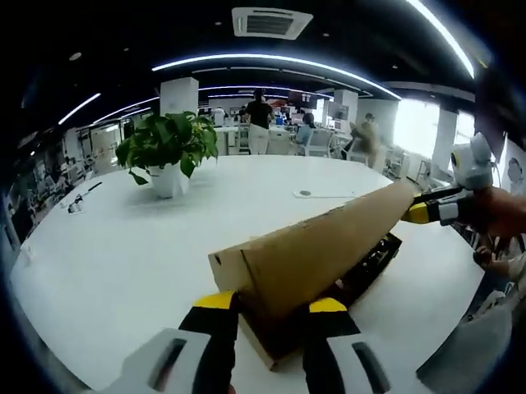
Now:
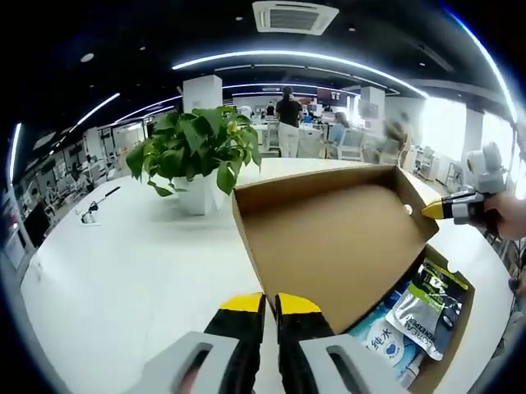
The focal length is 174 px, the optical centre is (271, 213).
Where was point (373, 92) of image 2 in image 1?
[346, 94]
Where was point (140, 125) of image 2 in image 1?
[117, 126]
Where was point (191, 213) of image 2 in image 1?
[162, 197]
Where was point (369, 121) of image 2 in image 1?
[339, 122]
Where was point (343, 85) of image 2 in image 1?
[317, 88]
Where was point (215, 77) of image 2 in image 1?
[192, 79]
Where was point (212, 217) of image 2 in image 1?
[178, 198]
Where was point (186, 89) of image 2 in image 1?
[163, 91]
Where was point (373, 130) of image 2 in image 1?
[343, 130]
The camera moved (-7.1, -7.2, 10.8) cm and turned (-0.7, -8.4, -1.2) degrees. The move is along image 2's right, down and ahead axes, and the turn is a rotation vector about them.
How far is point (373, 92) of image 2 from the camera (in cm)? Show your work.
Match in image 1: (346, 94)
Lens distortion: too large to triangulate
Depth ≈ 352.8 cm
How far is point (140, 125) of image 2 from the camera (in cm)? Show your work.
Match in image 1: (117, 126)
Lens distortion: too large to triangulate
Depth ≈ 391.2 cm
